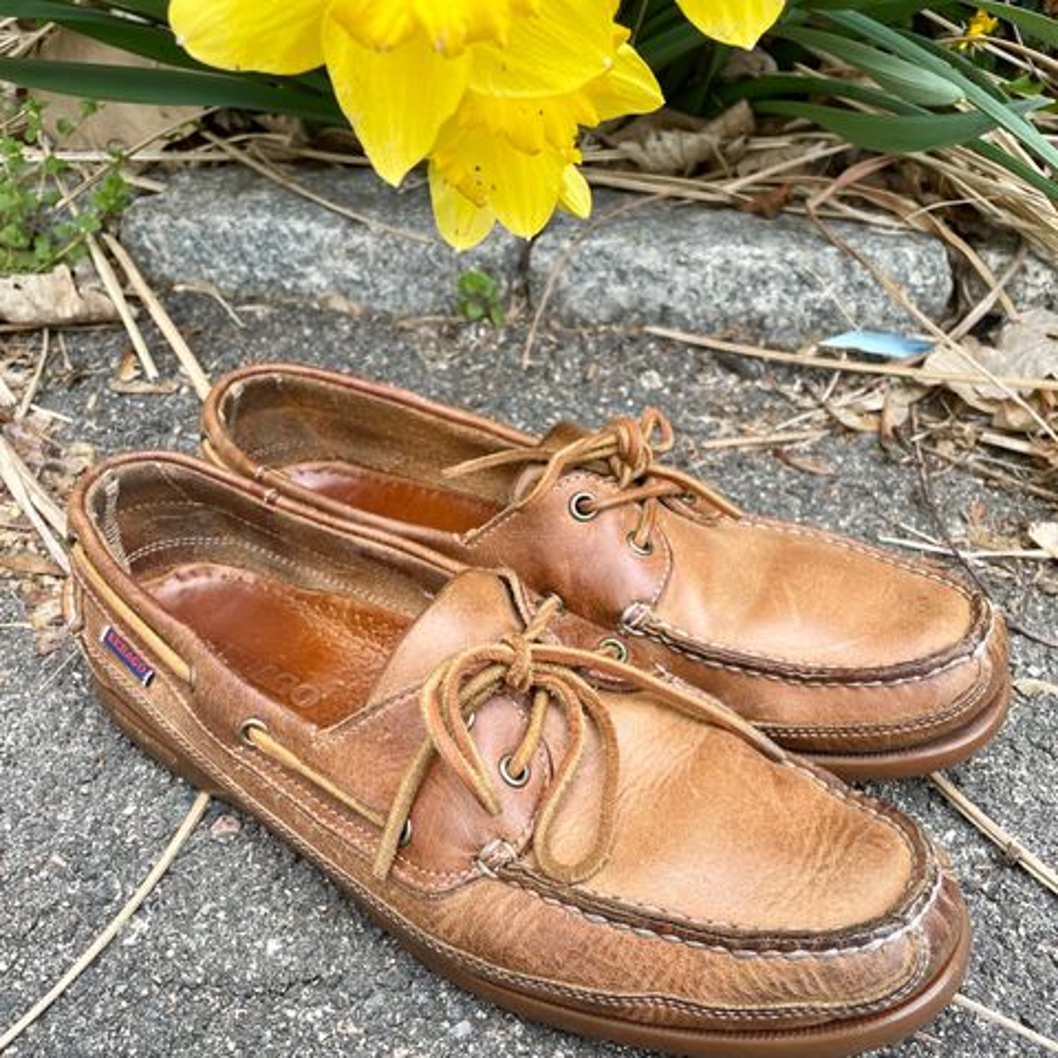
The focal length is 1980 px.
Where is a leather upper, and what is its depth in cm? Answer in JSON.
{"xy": [605, 772], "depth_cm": 58.2}
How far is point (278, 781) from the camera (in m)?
0.60
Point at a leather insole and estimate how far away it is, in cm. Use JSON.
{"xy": [287, 635], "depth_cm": 67.6}
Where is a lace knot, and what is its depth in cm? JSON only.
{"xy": [519, 664], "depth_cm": 58.1}
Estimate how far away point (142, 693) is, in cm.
63.4
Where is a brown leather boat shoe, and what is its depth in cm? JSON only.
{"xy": [649, 565], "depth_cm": 64.8}
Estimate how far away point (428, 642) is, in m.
0.59
